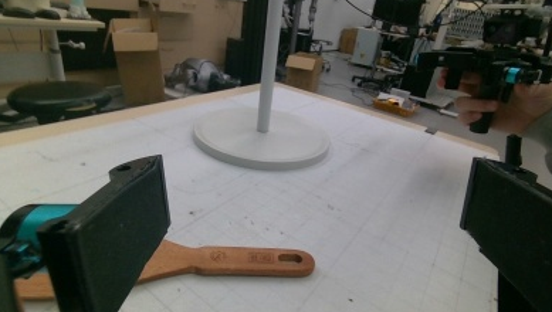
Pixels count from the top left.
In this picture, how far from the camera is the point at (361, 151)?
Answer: about 49.0 cm
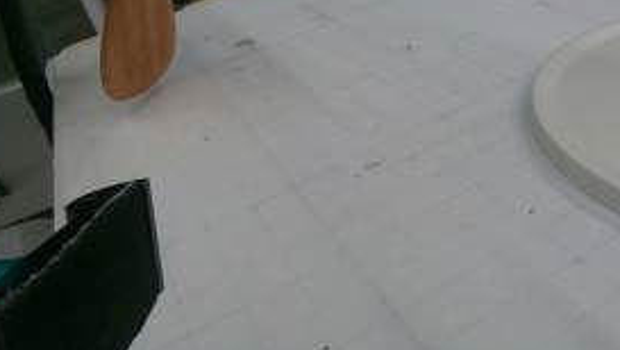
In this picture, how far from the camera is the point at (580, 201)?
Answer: about 20.2 cm
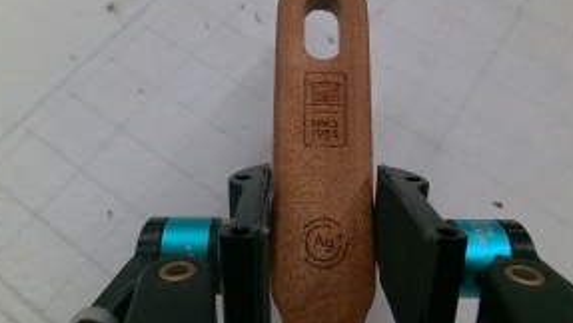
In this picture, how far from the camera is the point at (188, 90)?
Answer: about 16.0 cm
